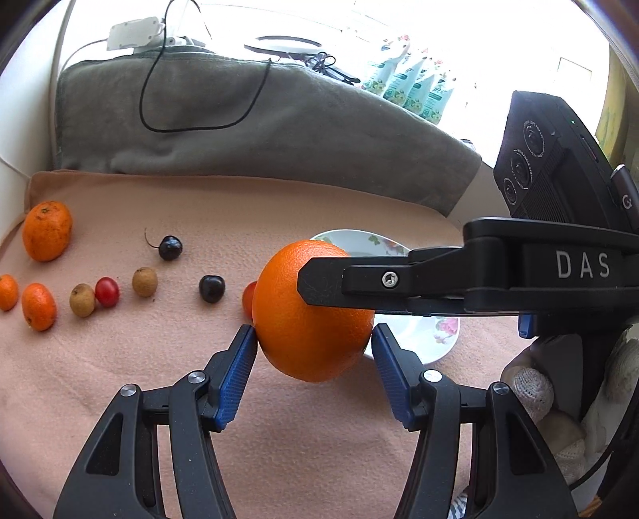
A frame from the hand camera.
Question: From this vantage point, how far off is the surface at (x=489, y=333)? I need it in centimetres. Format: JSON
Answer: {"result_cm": 26.9}

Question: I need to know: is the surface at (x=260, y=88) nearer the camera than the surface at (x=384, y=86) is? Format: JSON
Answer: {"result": true}

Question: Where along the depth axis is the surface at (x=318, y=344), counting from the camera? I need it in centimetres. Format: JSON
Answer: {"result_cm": 9.8}

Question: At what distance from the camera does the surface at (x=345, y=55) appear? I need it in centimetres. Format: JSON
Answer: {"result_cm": 47.2}

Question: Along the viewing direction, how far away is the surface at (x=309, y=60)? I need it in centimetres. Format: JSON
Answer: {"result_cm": 38.1}

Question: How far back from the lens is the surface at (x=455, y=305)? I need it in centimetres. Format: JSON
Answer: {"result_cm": 6.2}

